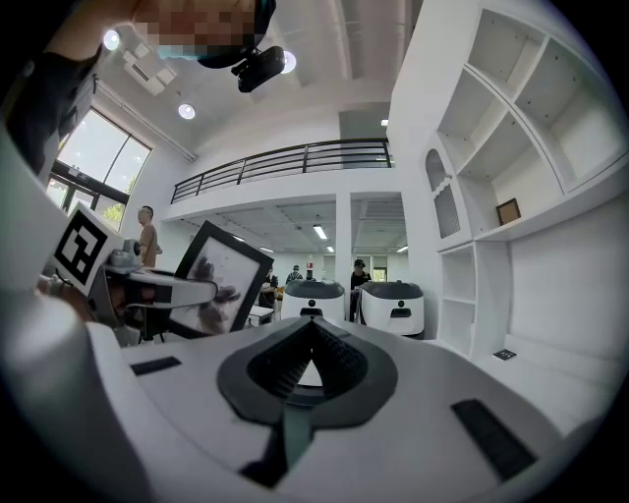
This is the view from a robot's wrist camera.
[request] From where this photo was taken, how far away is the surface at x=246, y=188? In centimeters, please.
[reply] 261.6 cm
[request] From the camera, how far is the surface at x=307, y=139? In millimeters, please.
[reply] 2848 mm
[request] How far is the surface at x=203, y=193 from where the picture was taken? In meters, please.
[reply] 3.256 m
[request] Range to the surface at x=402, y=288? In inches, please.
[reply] 41.5 in
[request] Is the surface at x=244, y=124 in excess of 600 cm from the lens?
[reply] no
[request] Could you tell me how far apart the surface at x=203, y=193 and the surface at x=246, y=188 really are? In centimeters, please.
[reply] 174.0 cm
